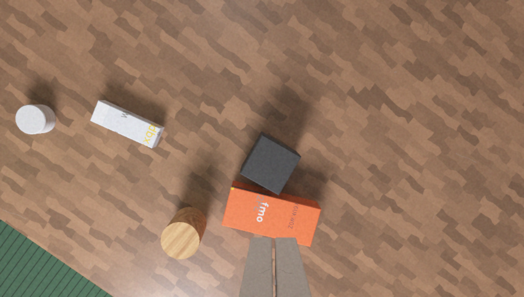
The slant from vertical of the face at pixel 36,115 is 90 degrees.
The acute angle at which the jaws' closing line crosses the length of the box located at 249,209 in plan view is 15 degrees.
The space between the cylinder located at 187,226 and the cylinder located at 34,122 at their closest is 173 mm.
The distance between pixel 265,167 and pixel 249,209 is 55 mm.
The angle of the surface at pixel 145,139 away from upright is 90 degrees.
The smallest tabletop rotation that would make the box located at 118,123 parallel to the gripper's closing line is 26 degrees.
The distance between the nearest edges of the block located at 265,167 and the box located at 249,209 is 7 mm.
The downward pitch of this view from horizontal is 83 degrees.
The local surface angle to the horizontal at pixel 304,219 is 0 degrees.
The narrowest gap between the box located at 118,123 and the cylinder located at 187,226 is 80 mm.
